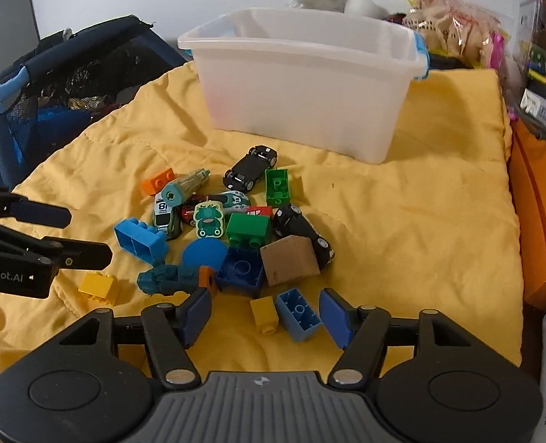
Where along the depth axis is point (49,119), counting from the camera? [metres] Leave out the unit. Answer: 0.591
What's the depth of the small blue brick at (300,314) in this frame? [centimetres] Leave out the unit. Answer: 17.6
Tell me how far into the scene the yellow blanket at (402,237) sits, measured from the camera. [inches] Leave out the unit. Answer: 9.1
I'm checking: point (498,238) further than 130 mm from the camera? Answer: Yes.
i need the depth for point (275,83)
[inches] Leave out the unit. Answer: 10.9
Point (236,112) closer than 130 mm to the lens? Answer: No.
